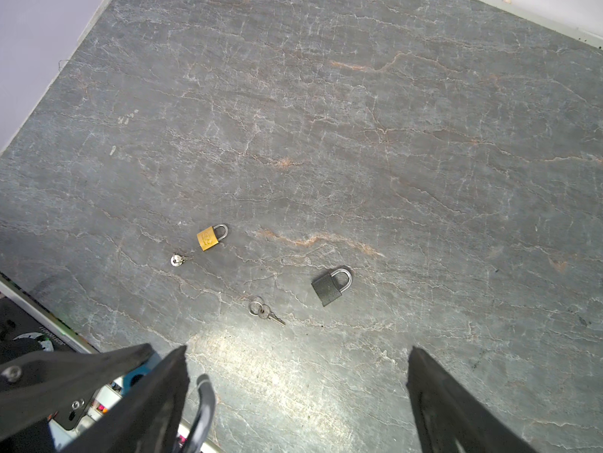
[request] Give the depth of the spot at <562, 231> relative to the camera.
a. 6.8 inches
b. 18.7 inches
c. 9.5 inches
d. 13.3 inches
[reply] d. 13.3 inches
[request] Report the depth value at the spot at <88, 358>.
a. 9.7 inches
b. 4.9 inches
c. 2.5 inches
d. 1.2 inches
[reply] b. 4.9 inches
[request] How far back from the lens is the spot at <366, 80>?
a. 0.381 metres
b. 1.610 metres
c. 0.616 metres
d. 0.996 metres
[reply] a. 0.381 metres
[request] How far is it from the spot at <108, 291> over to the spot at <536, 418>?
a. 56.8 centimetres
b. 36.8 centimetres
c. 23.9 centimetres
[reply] a. 56.8 centimetres
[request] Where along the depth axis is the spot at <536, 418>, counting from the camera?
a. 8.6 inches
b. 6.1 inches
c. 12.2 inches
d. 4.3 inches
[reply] c. 12.2 inches
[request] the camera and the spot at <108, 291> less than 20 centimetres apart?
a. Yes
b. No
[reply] b. No
